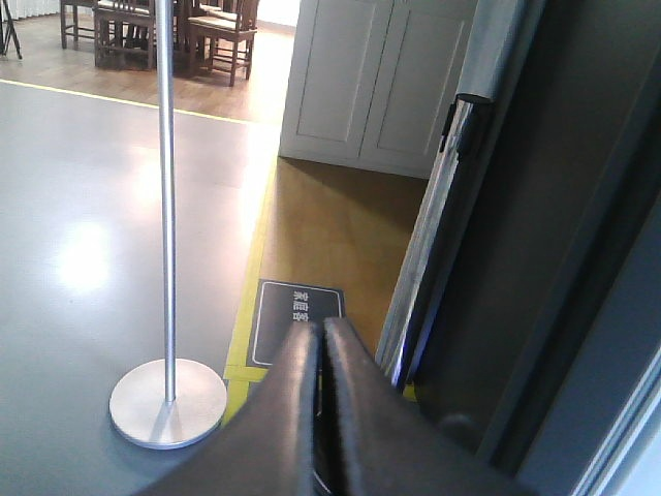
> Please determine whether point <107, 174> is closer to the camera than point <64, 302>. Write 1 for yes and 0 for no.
0
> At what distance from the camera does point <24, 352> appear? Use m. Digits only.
1.42
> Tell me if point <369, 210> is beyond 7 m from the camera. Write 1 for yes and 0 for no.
0
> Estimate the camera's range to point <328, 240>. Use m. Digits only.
2.32
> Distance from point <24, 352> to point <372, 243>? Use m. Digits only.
1.44
